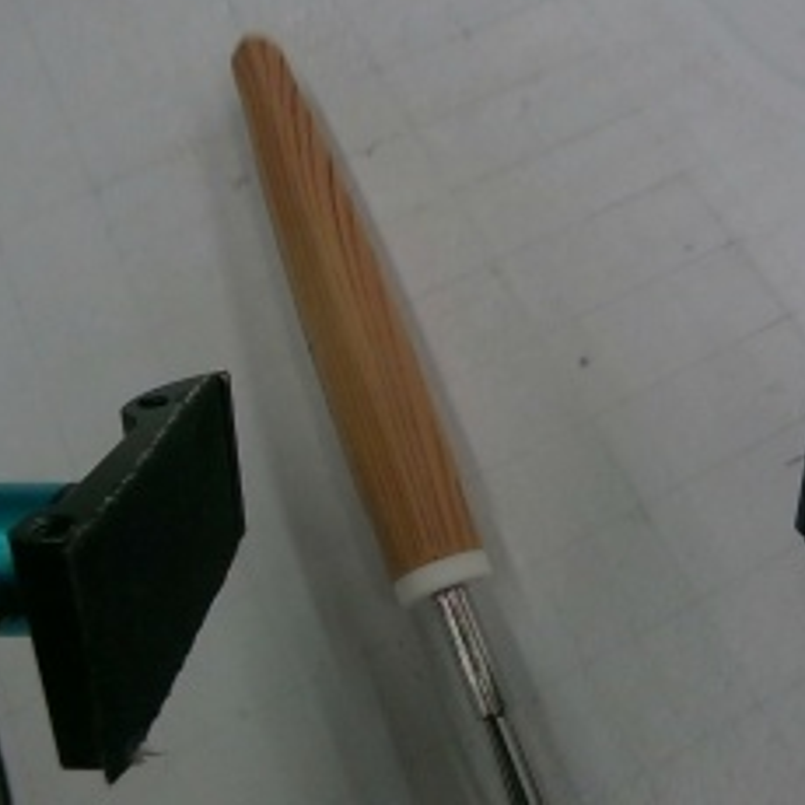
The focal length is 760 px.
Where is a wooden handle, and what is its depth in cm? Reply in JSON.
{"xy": [383, 407], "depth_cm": 12.7}
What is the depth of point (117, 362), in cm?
15.5
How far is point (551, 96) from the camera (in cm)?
17.3
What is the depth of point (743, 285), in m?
0.156
